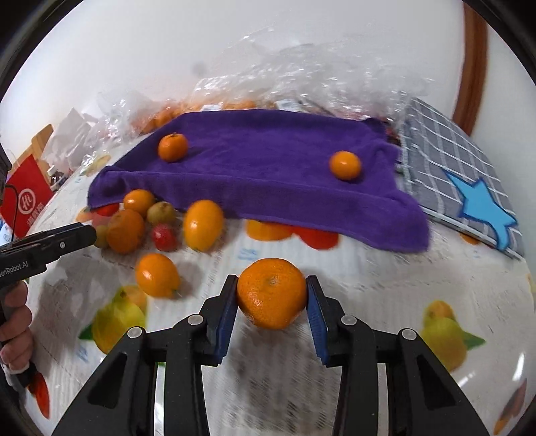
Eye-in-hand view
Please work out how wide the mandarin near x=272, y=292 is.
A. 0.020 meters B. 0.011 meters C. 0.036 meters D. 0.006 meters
C.
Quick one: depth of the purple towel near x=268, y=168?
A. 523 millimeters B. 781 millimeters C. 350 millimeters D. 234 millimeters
D.
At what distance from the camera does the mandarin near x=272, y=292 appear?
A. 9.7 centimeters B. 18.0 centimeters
A.
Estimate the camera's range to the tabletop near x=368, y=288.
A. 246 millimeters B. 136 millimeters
B.
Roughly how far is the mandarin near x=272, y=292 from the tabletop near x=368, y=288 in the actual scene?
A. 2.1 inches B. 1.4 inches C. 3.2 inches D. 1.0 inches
C.
